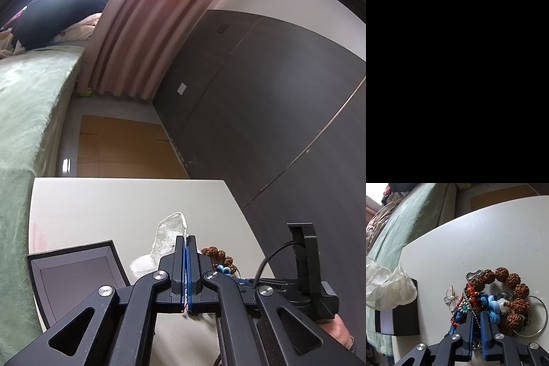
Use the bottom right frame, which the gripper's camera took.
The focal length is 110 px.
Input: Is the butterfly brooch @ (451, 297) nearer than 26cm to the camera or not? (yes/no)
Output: Yes.
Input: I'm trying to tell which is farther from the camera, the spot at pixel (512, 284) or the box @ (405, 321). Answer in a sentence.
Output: Seen from the camera, of the spot at pixel (512, 284) and the box @ (405, 321) the further one is the box @ (405, 321).
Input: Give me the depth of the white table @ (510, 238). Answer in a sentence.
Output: The distance from the camera to the white table @ (510, 238) is 16.0cm.
